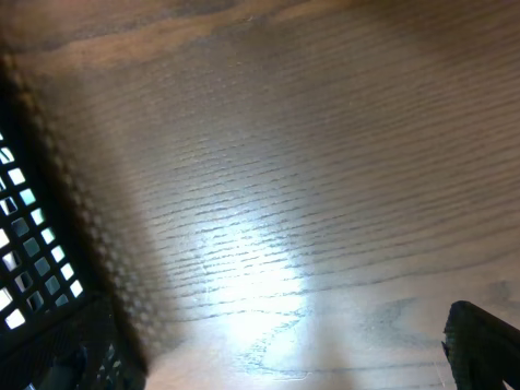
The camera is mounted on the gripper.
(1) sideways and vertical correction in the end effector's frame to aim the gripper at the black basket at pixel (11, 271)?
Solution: Left by 5.1 inches; down by 1.3 inches.
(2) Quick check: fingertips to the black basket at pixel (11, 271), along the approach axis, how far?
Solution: About 2.7 inches.
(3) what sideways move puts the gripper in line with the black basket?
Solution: Left by 5.1 inches.
